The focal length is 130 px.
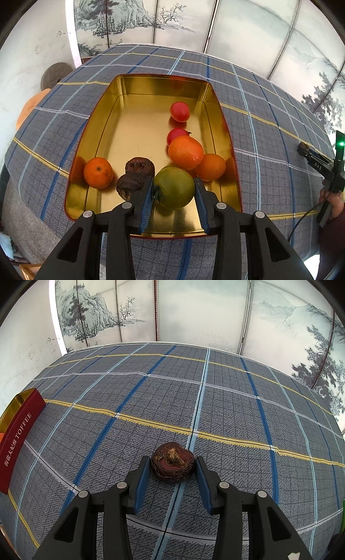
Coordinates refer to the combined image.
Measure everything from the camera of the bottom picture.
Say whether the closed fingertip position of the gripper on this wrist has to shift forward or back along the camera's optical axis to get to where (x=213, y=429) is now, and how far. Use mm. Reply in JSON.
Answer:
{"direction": "forward", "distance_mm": 25}

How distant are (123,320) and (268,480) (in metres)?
1.207

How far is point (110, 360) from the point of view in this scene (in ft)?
0.988

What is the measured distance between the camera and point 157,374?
0.773 ft

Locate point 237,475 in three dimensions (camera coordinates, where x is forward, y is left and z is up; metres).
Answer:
(0.116, -0.067, -0.050)

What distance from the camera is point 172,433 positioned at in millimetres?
150

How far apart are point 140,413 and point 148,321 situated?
0.797 meters

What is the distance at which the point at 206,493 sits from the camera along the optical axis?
74mm

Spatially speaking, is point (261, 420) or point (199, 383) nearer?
point (261, 420)

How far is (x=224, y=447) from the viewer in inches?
5.43

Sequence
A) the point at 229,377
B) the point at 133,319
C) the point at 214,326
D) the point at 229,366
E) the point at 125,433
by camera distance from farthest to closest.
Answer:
the point at 133,319 > the point at 214,326 > the point at 229,366 > the point at 229,377 > the point at 125,433

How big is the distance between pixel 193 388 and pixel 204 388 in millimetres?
20

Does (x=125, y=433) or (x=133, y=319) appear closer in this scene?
(x=125, y=433)

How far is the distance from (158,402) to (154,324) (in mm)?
739

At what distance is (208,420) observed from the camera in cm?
16.3

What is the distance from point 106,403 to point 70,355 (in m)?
0.554

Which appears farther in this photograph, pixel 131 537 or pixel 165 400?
pixel 165 400

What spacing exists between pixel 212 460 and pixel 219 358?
0.963ft

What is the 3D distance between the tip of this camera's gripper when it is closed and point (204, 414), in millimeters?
79

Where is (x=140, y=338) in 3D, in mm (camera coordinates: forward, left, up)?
(776, 223, 625)

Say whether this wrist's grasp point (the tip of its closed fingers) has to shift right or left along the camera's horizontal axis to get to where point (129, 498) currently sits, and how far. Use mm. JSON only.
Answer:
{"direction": "left", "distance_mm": 26}

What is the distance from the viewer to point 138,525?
0.088m

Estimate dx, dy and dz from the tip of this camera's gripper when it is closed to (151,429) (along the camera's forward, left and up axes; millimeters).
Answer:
(25, 25, 33)

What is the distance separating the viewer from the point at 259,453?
0.130m

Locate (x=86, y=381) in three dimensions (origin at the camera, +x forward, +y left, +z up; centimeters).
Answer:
(23.4, 18.5, 9.6)

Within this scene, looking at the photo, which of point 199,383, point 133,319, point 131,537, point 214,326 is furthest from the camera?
point 133,319

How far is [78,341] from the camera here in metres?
0.991
